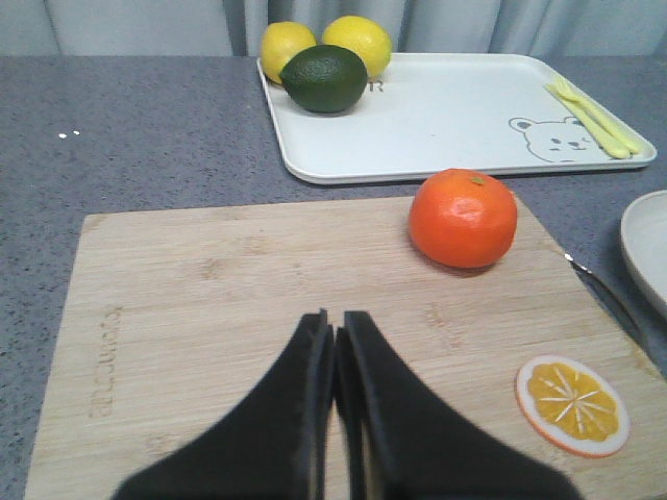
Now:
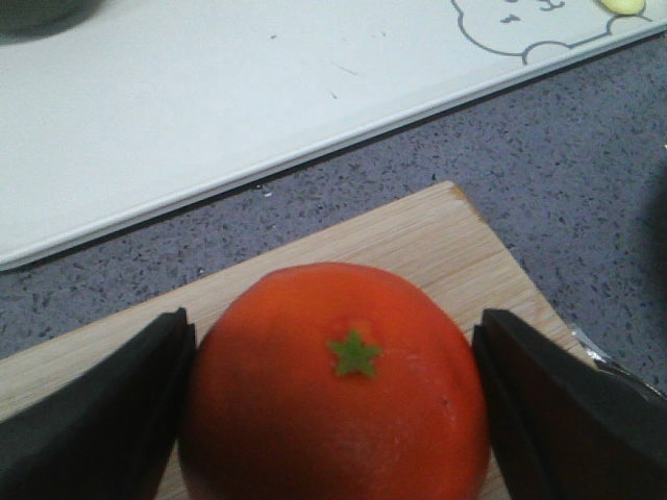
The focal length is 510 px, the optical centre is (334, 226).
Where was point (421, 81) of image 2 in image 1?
[503, 163]
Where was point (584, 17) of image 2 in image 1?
[595, 155]
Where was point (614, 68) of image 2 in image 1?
[607, 178]
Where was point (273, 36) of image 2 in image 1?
[433, 135]
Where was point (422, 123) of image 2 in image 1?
[502, 178]
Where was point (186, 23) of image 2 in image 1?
[392, 123]
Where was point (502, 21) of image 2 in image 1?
[550, 149]
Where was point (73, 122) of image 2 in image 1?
[343, 147]
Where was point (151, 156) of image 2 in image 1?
[376, 164]
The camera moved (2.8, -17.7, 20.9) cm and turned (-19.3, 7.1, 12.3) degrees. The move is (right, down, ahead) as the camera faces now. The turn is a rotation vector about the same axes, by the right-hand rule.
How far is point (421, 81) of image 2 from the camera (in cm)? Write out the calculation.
Same point in image 1: (503, 163)
Lens distortion: small
Without the rotation = (503, 163) rotated by (19.3, -7.1, -12.3) degrees = (413, -52)
Disparity in y = -52 - 81 = -133 px
Pixels from centre = -52 - 226 = -278 px
Depth = (focal length × move down - pixels from centre × move ahead) / disparity = (510 × (-17.7) - (-278) × 20.9) / (-133) = (-9027 - (-5810.2)) / (-133) = -3216.8 / (-133) = 24.2 cm
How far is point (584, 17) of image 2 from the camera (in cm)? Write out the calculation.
Same point in image 1: (595, 155)
Lens distortion: small
Without the rotation = (595, 155) rotated by (19.3, -7.1, -12.3) degrees = (506, -80)
Disparity in y = -80 - 17 = -97 px
Pixels from centre = -80 - 226 = -306 px
Depth = (focal length × move down - pixels from centre × move ahead) / disparity = (510 × (-17.7) - (-306) × 20.9) / (-97) = (-9027 - (-6395.4)) / (-97) = -2631.6 / (-97) = 27.1 cm
